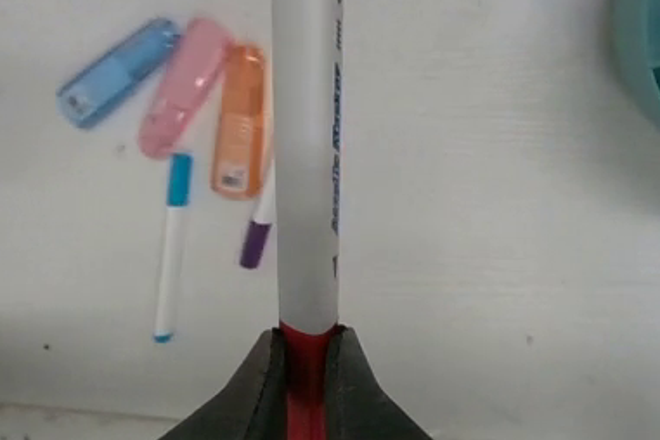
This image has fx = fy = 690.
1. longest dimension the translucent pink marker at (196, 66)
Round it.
9 centimeters
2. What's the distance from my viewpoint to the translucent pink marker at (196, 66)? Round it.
38 centimeters
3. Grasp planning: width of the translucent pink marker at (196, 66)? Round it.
3 centimeters
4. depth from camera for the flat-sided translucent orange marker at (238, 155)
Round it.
39 centimeters
